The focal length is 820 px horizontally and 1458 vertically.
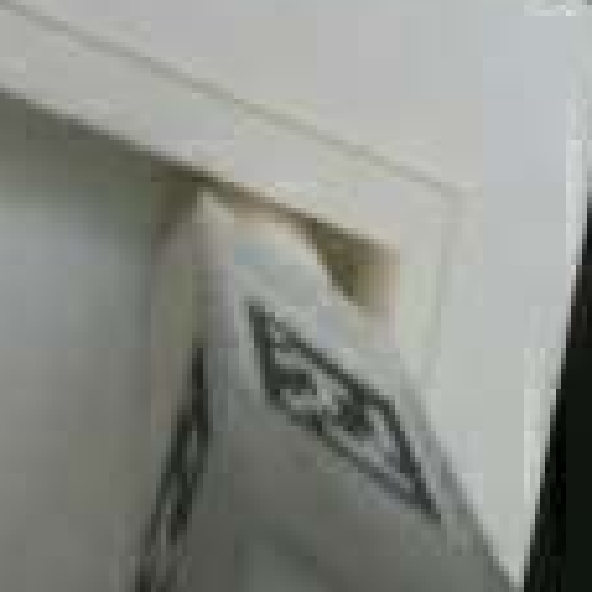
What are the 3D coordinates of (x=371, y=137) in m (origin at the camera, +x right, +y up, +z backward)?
(0.011, 0.013, -0.124)

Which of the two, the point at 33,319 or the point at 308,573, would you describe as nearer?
the point at 308,573

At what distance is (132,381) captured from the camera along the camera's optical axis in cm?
15.0

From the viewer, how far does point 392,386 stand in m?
0.109

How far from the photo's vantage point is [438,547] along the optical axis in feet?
0.264

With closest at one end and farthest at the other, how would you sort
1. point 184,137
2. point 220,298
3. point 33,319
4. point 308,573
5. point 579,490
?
1. point 308,573
2. point 220,298
3. point 184,137
4. point 33,319
5. point 579,490

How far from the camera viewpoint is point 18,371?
0.147 metres

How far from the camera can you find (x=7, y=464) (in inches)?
5.86

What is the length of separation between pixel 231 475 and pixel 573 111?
3.16 inches

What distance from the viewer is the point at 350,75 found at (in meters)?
0.122

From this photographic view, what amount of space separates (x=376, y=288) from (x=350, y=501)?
0.057 meters

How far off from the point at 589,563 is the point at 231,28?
4.05 inches

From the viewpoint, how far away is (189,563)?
0.248 ft

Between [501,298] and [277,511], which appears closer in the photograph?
[277,511]

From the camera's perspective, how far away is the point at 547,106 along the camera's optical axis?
5.03 inches

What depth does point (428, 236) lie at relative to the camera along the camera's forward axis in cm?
12.7

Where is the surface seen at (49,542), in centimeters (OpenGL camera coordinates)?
(-4.6, -2.6, -15.2)

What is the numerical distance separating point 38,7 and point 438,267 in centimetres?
6.4

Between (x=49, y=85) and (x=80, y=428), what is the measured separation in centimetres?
4.7

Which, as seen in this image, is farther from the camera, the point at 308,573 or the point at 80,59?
the point at 80,59

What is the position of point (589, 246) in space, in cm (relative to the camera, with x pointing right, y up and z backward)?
(5.7, 0.6, -16.4)

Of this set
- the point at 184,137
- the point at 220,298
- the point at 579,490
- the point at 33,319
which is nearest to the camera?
the point at 220,298

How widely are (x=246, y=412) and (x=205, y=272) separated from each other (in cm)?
2.8
